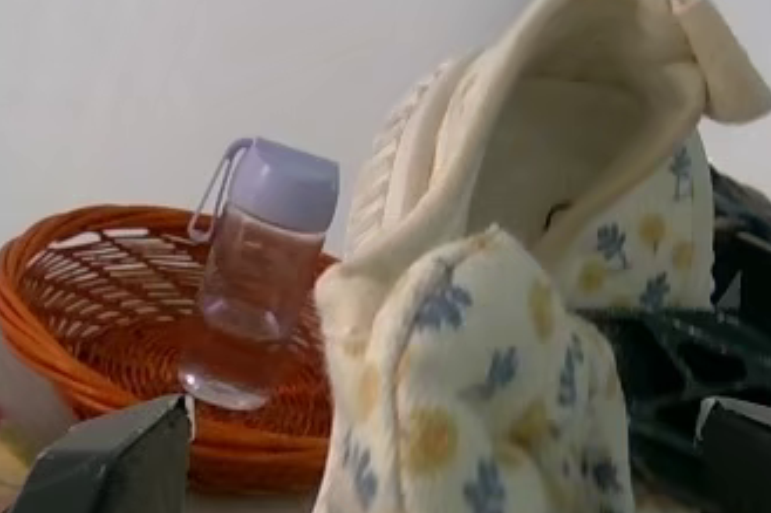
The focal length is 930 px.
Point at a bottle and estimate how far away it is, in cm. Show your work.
Location: (275, 193)
Endpoints: (203, 398), (287, 147)
Apparent span = sqrt((287 - 203)^2 + (398 - 147)^2) = 265 px
Actual span ≈ 15.1 cm
Distance = focal length * actual span / apparent span = 930 * 15.1 / 265 = 53.0 cm
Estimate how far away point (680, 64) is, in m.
0.127
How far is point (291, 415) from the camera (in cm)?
57.1
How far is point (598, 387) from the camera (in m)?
0.104
